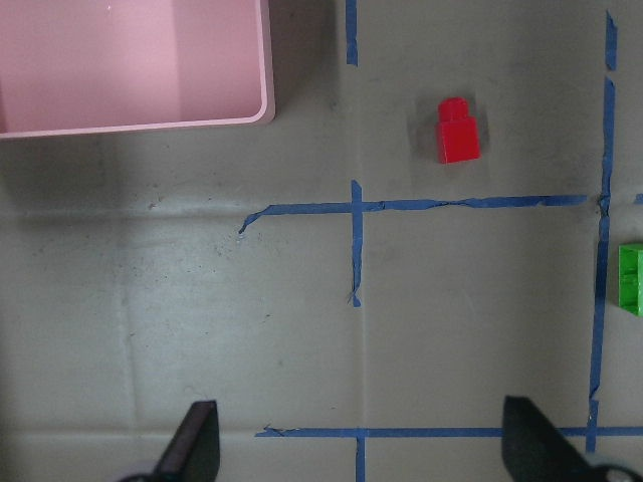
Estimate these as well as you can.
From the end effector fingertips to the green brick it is 16.0 inches.
